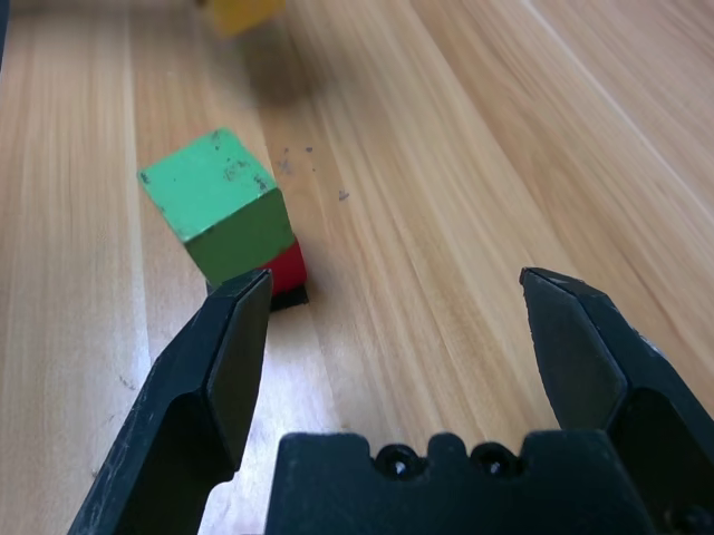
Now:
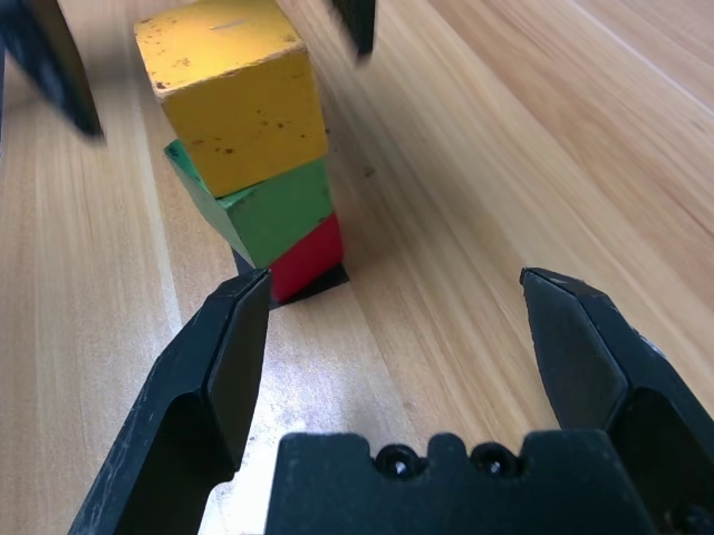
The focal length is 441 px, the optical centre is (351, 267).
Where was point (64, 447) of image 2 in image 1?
[23, 433]
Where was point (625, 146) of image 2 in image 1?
[588, 198]
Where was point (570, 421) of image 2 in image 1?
on the gripper
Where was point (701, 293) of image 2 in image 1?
hidden
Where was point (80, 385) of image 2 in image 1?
[45, 375]
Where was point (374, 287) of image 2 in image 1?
[330, 310]
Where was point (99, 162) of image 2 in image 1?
[87, 155]
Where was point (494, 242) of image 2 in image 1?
[449, 279]
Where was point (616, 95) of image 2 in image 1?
[589, 145]
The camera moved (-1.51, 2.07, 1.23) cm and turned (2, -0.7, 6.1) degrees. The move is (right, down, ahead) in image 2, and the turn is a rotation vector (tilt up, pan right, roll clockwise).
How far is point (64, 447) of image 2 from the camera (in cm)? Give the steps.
Match in image 1: (23, 433)
Lens distortion: small
Corrected for the turn = (23, 433) rotated by (-2, 0.7, -6.1) degrees = (47, 483)
Shift in y = 483 - 447 = 36 px
Pixels from centre = 483 - 267 = 216 px
Depth = (focal length * move down - pixels from centre * move ahead) / shift = (441 * 2.07 - 216 * 1.23) / 36 = (912.87 - 265.68) / 36 = 647.19 / 36 = 18.0 cm
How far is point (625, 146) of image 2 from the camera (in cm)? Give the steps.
Match in image 1: (588, 198)
Lens distortion: small
Corrected for the turn = (588, 198) rotated by (-2, 0.7, -6.1) degrees = (586, 188)
Shift in y = 188 - 146 = 42 px
Pixels from centre = 188 - 267 = -79 px
Depth = (focal length * move down - pixels from centre * move ahead) / shift = (441 * 2.07 - (-79) * 1.23) / 42 = (912.87 - (-97.17)) / 42 = 1010.04 / 42 = 24.0 cm
